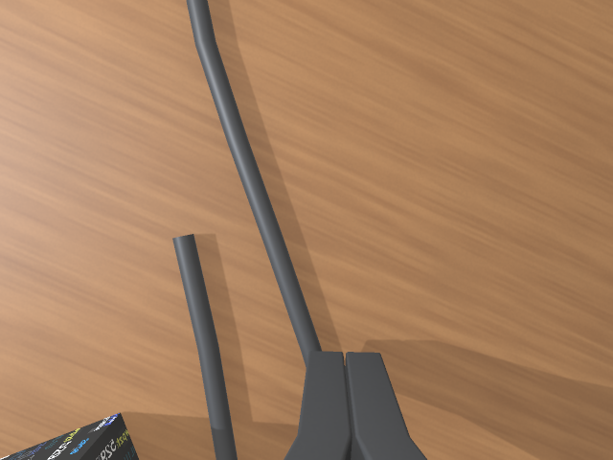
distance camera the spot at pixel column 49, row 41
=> 12.1 cm
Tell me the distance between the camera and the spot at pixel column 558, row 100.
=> 12.9 cm
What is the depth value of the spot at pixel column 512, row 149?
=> 12.9 cm
